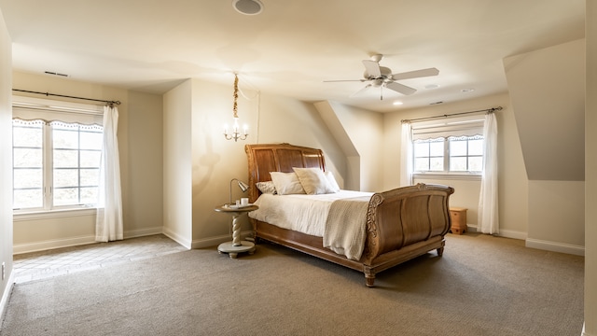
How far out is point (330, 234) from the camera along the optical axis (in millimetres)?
3336

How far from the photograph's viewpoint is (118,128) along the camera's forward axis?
4.95 m

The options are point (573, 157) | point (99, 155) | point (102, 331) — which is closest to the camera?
point (102, 331)

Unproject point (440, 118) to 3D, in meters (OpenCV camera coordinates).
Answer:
(2.90, -1.02, 6.04)

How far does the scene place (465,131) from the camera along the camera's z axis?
5.79 m

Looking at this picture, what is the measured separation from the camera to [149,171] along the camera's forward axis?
17.2 ft

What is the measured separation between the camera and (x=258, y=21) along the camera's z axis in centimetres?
265

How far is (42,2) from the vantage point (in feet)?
7.66

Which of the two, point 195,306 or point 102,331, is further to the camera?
point 195,306

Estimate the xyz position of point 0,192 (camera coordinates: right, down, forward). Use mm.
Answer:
(-2492, 207, 2477)

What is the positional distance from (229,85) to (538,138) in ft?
15.0

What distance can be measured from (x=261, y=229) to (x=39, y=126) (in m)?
3.58

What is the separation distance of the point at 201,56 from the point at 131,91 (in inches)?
90.8

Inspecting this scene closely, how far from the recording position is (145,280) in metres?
3.15

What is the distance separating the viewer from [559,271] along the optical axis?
136 inches

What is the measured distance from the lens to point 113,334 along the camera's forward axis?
7.04 ft

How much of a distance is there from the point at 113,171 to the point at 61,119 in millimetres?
1034

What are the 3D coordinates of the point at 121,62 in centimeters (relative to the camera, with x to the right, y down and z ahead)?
(-219, -131, 367)

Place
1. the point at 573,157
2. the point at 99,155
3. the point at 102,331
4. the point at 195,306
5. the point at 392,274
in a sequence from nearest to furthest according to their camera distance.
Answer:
1. the point at 102,331
2. the point at 195,306
3. the point at 392,274
4. the point at 573,157
5. the point at 99,155

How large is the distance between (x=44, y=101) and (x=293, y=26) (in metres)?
3.94

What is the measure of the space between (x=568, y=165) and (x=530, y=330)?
3071 millimetres

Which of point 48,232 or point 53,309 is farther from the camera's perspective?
point 48,232

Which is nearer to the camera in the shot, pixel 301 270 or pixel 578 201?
pixel 301 270
